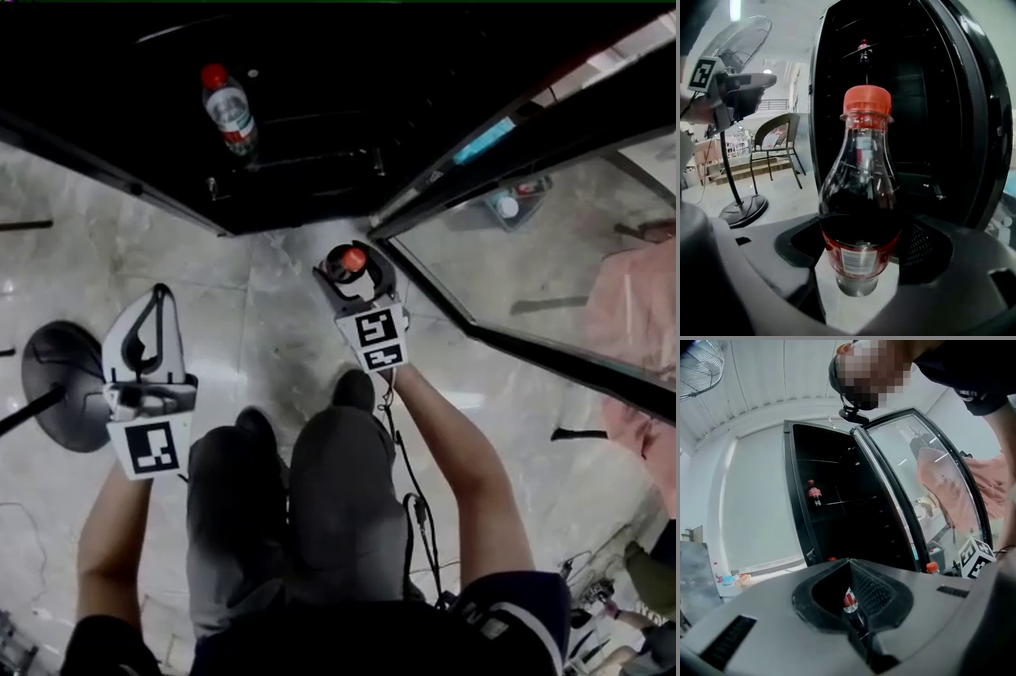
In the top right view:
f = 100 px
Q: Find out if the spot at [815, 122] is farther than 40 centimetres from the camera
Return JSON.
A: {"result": false}
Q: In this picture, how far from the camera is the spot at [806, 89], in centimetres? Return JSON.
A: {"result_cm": 222.4}
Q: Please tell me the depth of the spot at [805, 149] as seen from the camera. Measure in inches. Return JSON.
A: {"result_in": 54.4}
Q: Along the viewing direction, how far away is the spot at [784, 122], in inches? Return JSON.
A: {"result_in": 29.4}
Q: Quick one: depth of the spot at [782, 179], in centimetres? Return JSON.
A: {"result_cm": 115.7}
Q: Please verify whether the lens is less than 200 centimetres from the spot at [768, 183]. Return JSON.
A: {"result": true}
